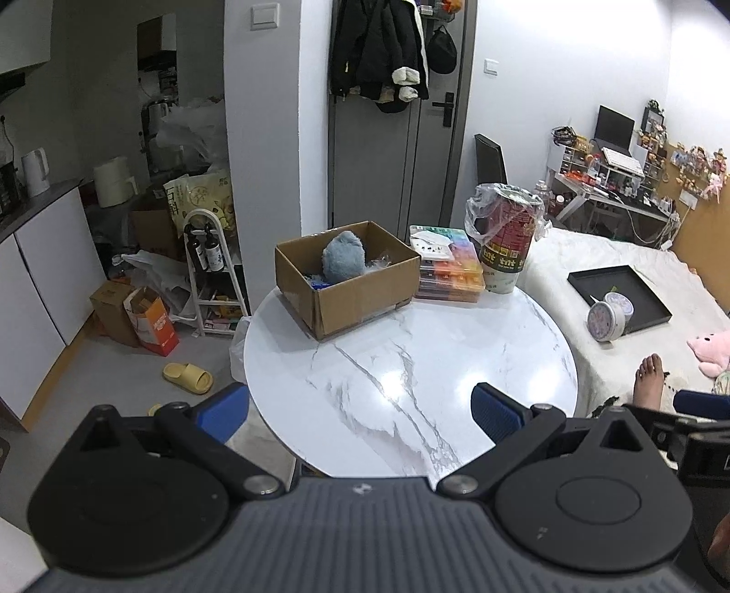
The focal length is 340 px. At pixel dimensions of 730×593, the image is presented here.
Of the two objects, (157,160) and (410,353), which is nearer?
(410,353)

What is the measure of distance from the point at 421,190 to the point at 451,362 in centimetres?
173.6

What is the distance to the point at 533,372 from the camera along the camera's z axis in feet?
1.620

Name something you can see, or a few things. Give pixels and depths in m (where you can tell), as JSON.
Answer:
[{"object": "round marble table", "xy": [411, 379], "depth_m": 0.481}, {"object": "open cardboard box", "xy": [361, 301], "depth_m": 0.525}, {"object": "plastic bag", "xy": [482, 210], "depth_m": 0.603}, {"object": "fluffy grey-blue soft toy", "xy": [343, 256], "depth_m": 0.579}, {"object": "black tray", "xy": [645, 301], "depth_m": 1.077}, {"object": "pink plush", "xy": [712, 349]}]

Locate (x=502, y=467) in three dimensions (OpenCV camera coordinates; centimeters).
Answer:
(3.1, 3.6, 6.4)

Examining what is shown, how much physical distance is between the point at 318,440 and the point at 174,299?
1.290 meters

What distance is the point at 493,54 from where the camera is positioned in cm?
145.0

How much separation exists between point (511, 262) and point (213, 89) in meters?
1.755

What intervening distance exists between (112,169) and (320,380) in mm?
1778

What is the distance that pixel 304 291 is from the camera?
0.500 meters

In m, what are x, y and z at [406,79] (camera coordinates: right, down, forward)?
(0.219, -1.094, 1.376)

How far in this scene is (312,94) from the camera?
113.0 centimetres

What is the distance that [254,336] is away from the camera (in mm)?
533

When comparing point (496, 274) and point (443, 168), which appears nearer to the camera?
point (496, 274)

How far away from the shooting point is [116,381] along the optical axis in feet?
4.029

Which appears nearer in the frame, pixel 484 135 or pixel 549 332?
pixel 549 332

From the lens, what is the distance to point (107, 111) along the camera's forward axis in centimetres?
142.3

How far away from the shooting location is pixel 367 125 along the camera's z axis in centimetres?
178.5
